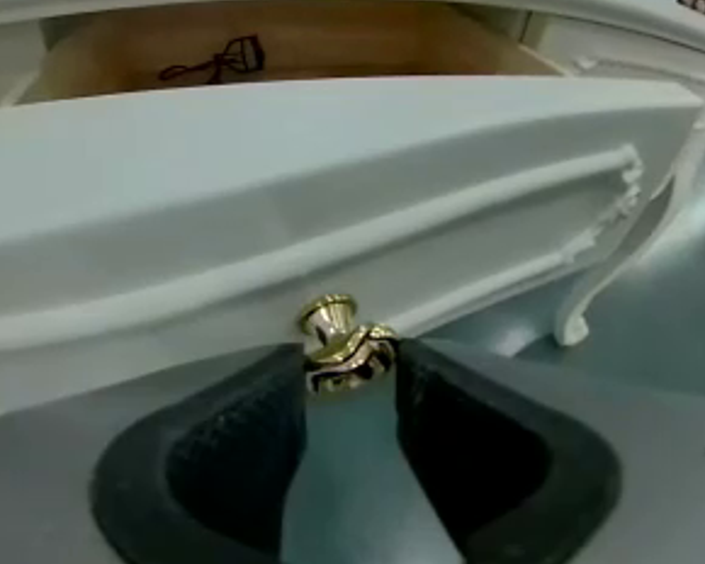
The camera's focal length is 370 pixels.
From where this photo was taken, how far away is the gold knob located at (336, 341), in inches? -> That's 4.5 inches.
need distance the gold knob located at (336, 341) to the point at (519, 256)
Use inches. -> Estimated: 3.3 inches.
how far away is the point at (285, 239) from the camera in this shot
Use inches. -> The camera is 3.8 inches from the point at (285, 239).
